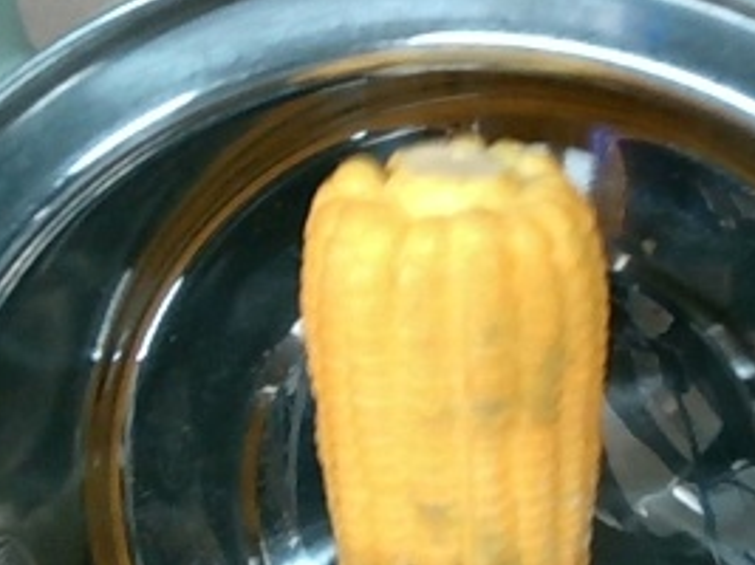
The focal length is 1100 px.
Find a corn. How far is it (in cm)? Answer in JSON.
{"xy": [456, 303], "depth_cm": 17.1}
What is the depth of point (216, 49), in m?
0.164
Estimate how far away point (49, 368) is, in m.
0.201
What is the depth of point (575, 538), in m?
0.191
